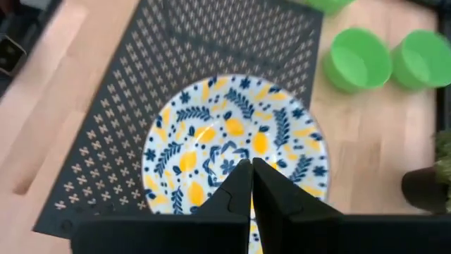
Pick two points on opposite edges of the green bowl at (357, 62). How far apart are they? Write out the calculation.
Real size ≈ 13.5 cm
Opposite edges: (323, 66), (388, 52)
Apparent size = √((388 − 323)² + (66 − 52)²) = 66 px
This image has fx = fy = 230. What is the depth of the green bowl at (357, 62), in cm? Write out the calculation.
Depth = focal length × real size / apparent size = 230 × 13.5 / 66 = 47.0 cm
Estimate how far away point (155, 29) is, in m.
0.398
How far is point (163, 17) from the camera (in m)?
0.406
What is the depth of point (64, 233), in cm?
19.6
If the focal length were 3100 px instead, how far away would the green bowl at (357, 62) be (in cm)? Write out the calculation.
Depth = focal length × real size / apparent size = 3100 × 13.5 / 66 = 634.1 cm
